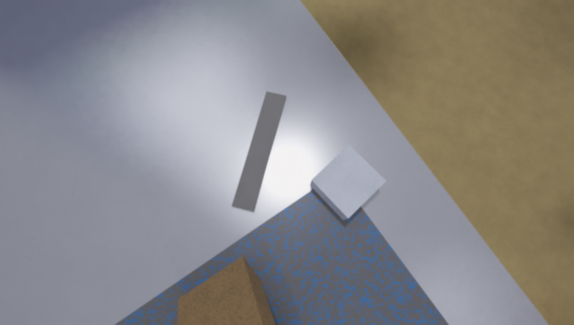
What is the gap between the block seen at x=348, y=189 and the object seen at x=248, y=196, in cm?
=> 6.3
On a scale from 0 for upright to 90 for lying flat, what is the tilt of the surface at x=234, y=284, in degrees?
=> 38
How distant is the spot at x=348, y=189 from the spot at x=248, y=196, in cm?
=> 13.0
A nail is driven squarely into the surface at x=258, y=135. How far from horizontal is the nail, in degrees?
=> 90
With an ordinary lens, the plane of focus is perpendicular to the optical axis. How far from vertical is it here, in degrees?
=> 75
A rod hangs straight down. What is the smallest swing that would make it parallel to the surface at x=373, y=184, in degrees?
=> 90
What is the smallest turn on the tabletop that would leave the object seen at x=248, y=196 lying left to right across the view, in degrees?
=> 76
